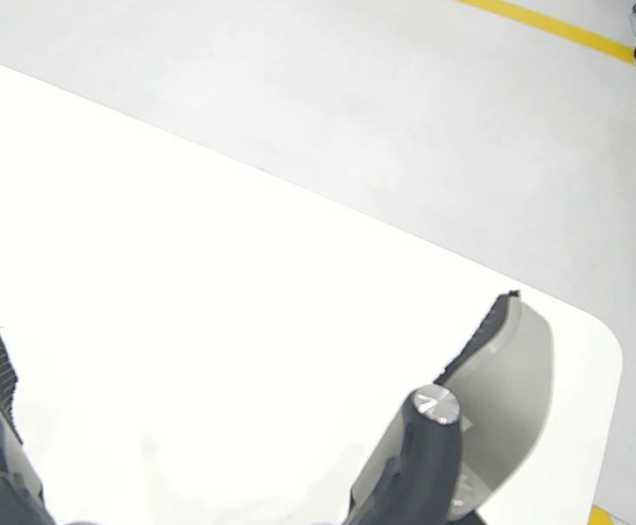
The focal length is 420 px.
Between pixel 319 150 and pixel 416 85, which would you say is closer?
pixel 319 150

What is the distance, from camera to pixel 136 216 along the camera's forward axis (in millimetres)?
323

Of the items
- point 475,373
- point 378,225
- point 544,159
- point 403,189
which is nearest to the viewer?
point 475,373

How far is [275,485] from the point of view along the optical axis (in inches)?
10.31

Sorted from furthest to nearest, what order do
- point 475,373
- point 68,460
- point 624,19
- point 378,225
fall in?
1. point 624,19
2. point 378,225
3. point 68,460
4. point 475,373

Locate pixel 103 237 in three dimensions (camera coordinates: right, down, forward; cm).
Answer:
(-17.3, -2.2, 31.1)

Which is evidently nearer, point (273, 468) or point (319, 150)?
point (273, 468)

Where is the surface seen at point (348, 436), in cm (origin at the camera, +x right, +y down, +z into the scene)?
(1.9, 11.5, 28.3)

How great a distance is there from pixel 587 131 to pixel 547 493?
1.38 m

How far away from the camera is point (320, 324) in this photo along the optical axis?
0.31m

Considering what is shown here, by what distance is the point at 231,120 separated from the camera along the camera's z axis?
3.775 ft

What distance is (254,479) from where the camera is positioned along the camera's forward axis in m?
0.26

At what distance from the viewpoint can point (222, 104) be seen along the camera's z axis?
1169 mm

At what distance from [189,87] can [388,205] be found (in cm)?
65.6

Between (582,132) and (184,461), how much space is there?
1502 mm

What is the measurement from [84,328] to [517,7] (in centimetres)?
187.1

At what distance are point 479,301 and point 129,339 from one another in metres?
0.26

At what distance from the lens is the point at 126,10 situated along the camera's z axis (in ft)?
4.11

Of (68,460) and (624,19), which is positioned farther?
(624,19)

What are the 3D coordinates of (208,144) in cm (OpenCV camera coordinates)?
(-29.8, -32.3, 109.9)

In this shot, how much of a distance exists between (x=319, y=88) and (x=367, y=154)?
0.27 m

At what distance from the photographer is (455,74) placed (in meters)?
1.40

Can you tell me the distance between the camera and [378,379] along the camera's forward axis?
30.3 cm
